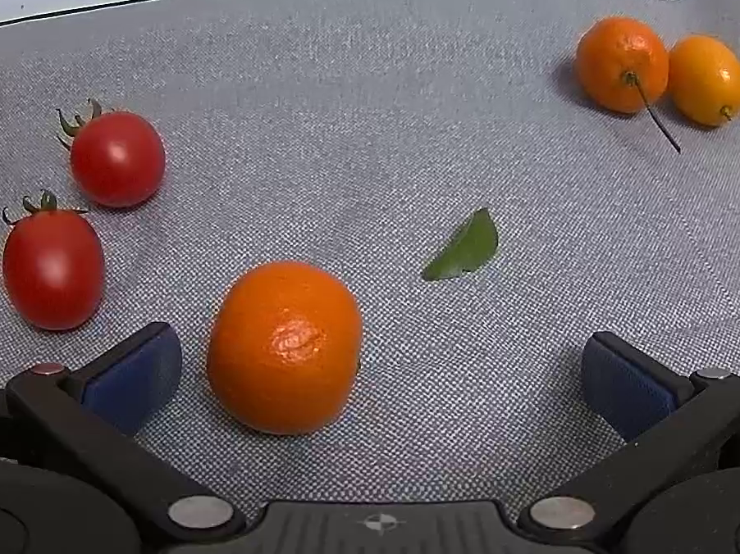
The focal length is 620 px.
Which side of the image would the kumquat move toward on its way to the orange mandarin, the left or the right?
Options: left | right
left
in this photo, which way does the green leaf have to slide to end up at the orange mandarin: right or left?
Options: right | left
left
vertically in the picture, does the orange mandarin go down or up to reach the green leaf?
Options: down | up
up
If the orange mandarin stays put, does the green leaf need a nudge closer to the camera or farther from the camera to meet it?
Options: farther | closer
closer
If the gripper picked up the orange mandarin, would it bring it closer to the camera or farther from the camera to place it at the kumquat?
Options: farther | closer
farther
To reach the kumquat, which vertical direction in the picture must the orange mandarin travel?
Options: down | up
up
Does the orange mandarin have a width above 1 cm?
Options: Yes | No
Yes
